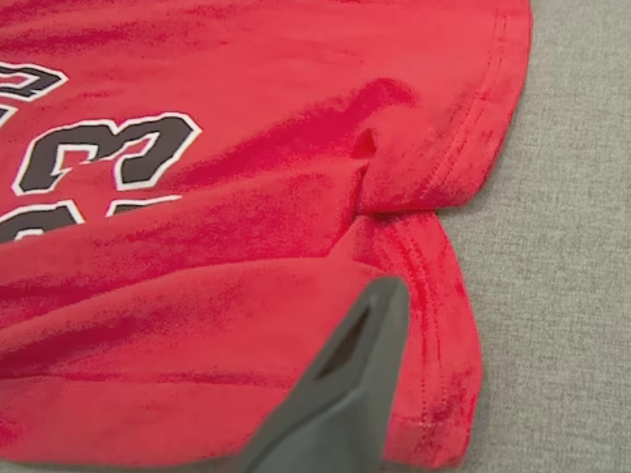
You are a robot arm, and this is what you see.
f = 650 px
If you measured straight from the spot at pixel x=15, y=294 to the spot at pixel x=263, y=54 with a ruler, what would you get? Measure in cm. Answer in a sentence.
distance from the spot at pixel x=15, y=294 to the spot at pixel x=263, y=54 is roughly 15.9 cm

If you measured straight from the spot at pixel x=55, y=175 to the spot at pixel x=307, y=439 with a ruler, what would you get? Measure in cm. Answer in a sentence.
distance from the spot at pixel x=55, y=175 to the spot at pixel x=307, y=439 is roughly 26.8 cm

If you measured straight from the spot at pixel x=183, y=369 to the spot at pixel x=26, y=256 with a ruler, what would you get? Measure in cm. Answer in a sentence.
distance from the spot at pixel x=183, y=369 to the spot at pixel x=26, y=256 is roughly 7.8 cm

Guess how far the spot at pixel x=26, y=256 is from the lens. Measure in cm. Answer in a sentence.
The depth of the spot at pixel x=26, y=256 is 25.2 cm.

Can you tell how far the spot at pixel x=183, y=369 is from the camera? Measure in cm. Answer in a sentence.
The distance between the lens and the spot at pixel x=183, y=369 is 20.8 cm.

